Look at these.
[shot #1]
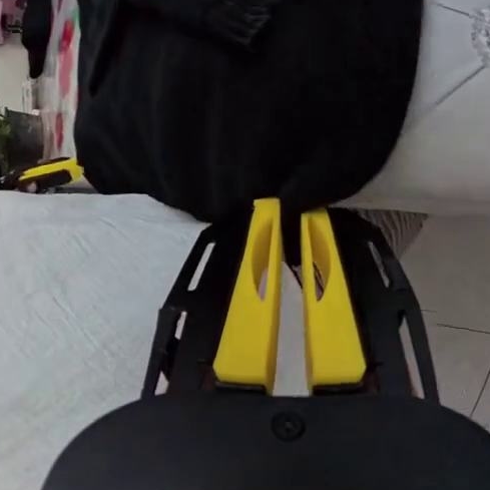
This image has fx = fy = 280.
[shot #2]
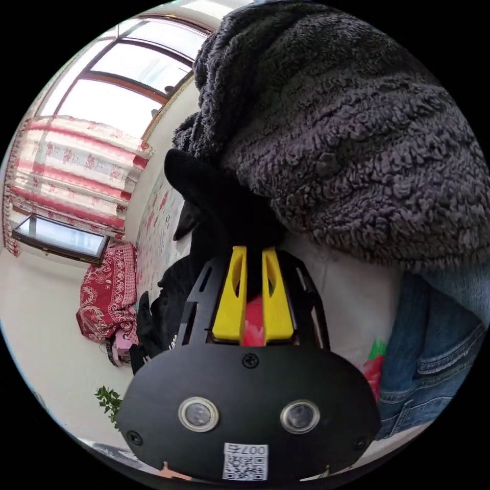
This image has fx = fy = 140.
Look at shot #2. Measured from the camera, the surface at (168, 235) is 24.5 inches away.
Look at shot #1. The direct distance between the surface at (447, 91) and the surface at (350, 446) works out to 5.2 inches.
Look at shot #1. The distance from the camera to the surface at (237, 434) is 1.9 inches.
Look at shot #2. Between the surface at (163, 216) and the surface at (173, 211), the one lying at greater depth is the surface at (163, 216).
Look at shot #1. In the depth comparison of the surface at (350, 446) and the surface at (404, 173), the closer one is the surface at (350, 446).
